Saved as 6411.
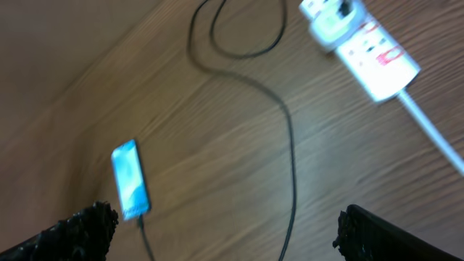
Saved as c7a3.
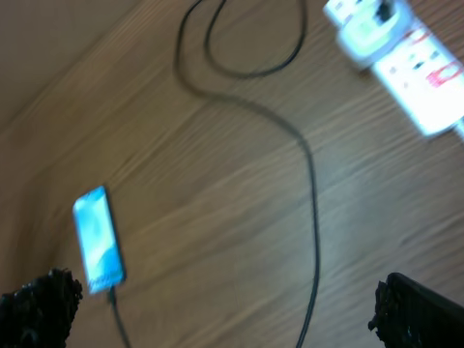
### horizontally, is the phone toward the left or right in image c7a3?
left

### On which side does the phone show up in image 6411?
left

